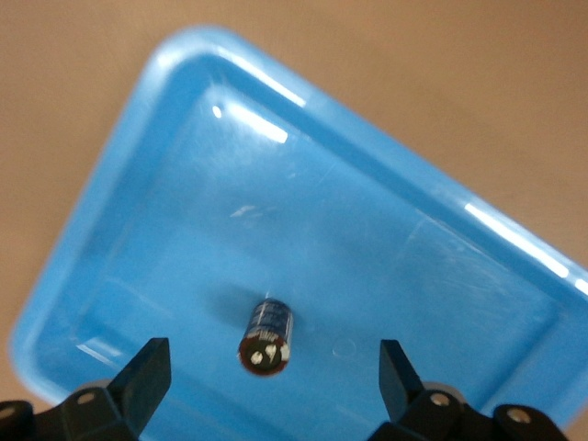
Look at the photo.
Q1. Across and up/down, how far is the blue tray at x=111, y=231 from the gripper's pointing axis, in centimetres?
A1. It's 11.0 cm left and 5.2 cm up.

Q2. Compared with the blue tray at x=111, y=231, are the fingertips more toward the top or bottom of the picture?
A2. The fingertips are closer to the bottom edge than the blue tray at x=111, y=231.

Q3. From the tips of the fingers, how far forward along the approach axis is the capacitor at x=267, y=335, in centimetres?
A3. Still 3.9 cm.

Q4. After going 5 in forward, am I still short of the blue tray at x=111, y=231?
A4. No.

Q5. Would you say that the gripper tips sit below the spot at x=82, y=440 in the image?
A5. No.

